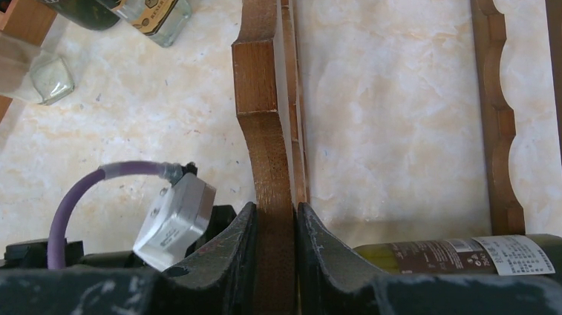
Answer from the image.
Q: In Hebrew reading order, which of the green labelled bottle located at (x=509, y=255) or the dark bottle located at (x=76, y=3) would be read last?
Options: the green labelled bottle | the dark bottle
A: the dark bottle
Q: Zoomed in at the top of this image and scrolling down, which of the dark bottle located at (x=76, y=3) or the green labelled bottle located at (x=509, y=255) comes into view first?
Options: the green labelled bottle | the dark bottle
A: the dark bottle
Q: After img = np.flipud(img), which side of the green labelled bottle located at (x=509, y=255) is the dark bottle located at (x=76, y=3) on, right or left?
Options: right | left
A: left
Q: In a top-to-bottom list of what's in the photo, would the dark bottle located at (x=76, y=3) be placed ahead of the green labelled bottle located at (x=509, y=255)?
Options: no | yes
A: yes
